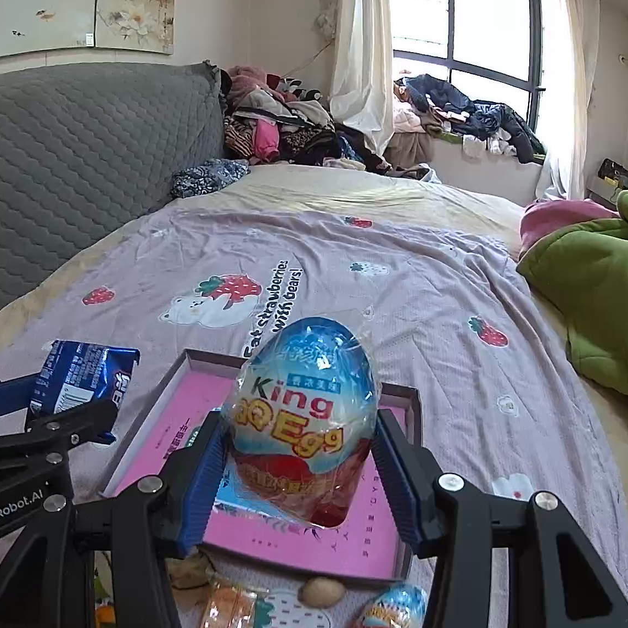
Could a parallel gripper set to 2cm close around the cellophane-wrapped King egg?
no
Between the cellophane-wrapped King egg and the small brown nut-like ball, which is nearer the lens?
the cellophane-wrapped King egg
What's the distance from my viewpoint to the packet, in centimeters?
16.1cm
